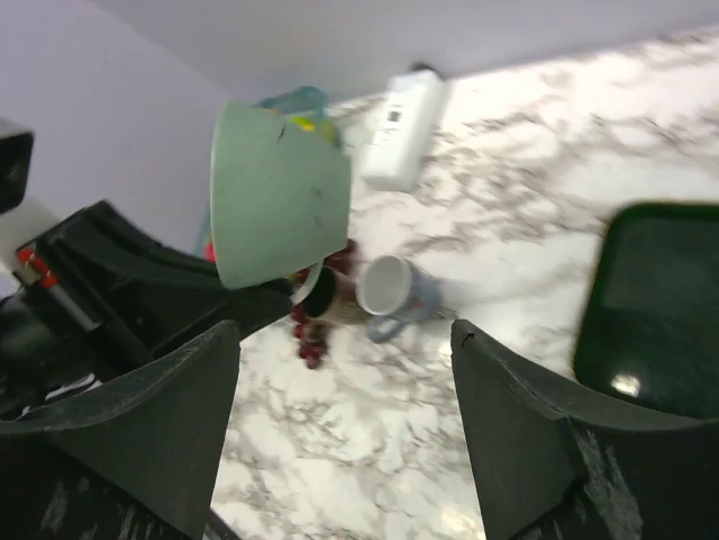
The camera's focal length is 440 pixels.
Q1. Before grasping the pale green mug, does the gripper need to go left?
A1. Yes

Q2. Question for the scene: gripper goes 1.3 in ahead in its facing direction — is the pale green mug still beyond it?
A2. Yes

